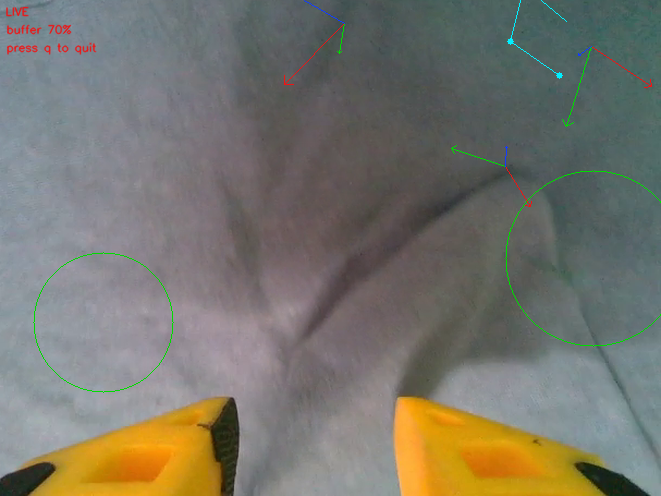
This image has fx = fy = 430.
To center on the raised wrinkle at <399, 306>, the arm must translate right.
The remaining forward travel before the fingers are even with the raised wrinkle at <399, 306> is 2.2 centimetres.
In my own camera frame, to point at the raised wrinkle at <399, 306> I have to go up.
